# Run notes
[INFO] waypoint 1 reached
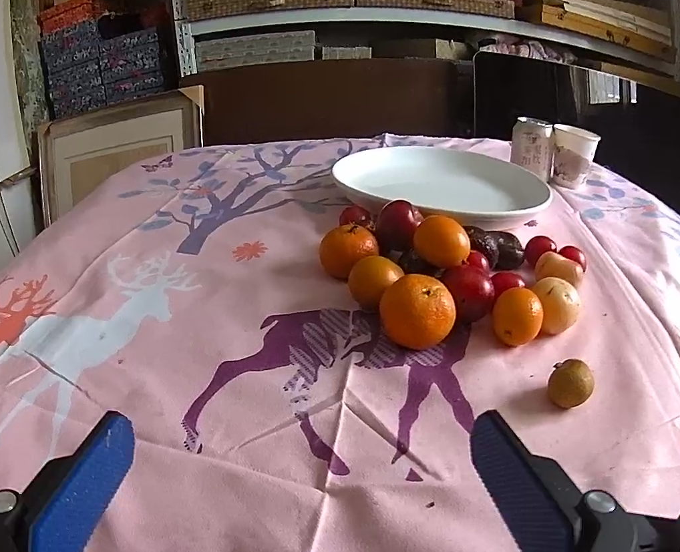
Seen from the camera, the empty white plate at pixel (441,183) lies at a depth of 52.1 centimeters.
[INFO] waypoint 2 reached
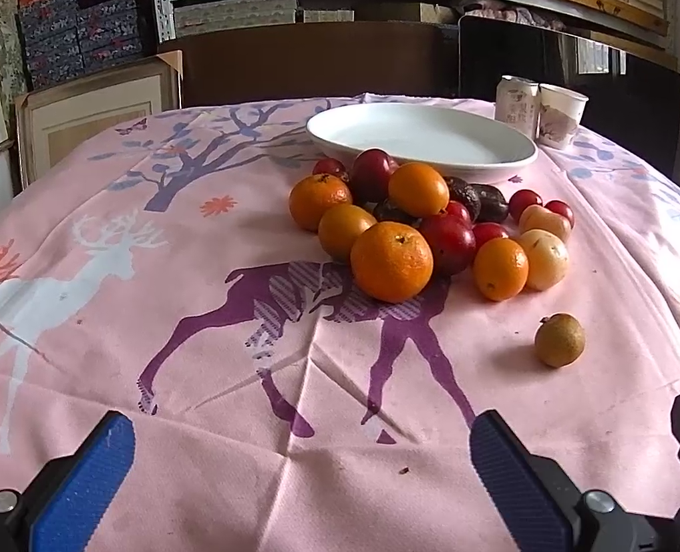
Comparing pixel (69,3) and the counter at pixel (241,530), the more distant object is pixel (69,3).
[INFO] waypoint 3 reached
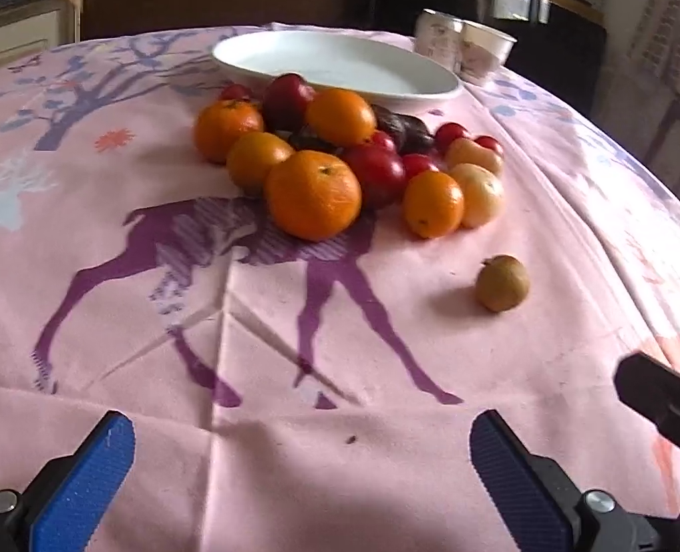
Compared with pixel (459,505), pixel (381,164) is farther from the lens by 10.5 centimeters.
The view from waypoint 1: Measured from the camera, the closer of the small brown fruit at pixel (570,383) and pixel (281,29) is the small brown fruit at pixel (570,383).
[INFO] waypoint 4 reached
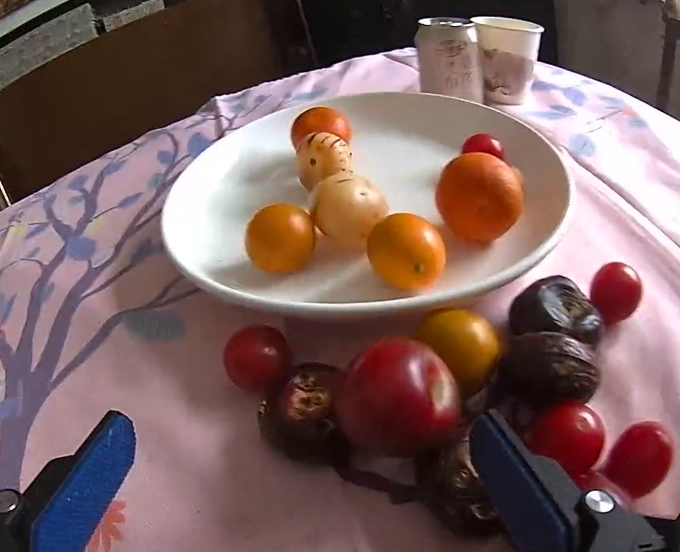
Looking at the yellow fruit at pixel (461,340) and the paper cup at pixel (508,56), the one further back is the paper cup.
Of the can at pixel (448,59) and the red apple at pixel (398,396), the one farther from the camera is the can.
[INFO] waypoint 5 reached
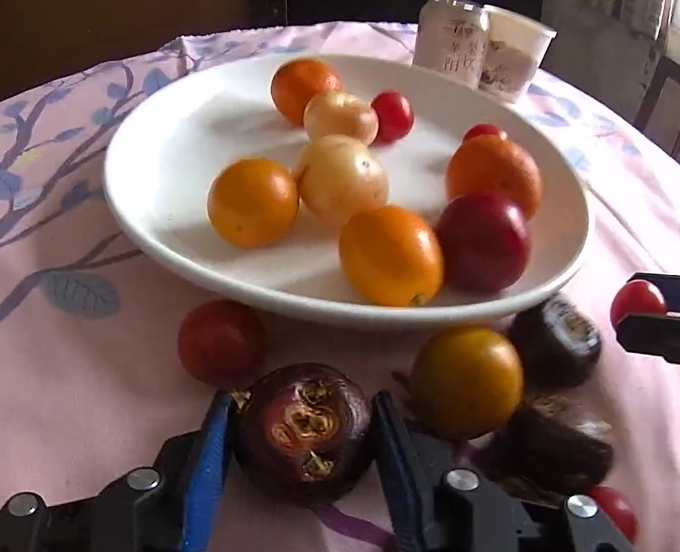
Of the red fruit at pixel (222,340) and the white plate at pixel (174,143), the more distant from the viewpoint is the white plate.
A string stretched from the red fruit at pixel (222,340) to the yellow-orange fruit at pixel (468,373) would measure 7.5 centimeters.
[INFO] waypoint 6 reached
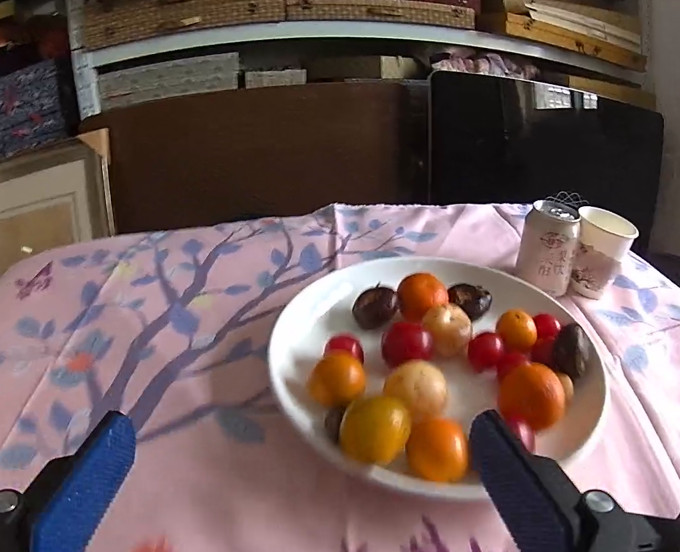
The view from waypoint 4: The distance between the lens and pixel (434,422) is 11.7 centimeters.
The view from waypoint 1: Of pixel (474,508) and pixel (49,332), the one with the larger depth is pixel (49,332).
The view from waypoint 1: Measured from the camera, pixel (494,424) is 10.0 centimeters away.
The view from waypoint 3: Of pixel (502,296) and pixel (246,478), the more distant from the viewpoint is pixel (502,296).
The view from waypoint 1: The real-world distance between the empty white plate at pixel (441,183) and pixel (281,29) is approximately 102.2 centimeters.
